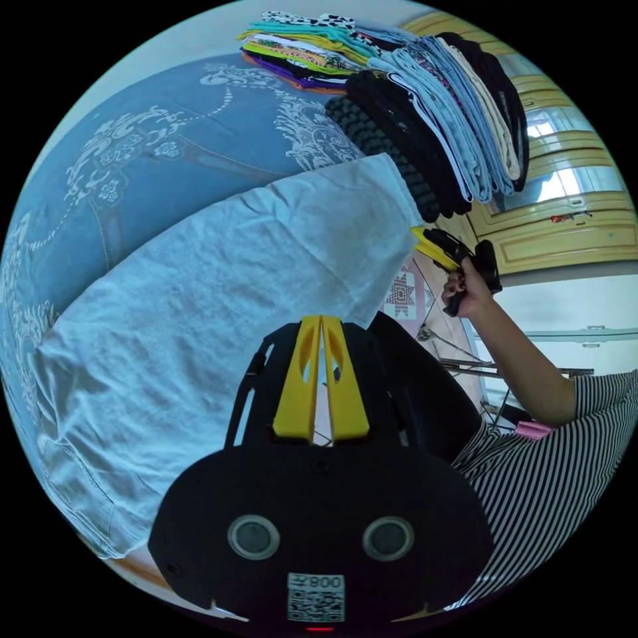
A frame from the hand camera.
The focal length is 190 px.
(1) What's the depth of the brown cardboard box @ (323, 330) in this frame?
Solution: I don't see any brown cardboard box in this image.
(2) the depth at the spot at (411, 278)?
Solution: 137 cm
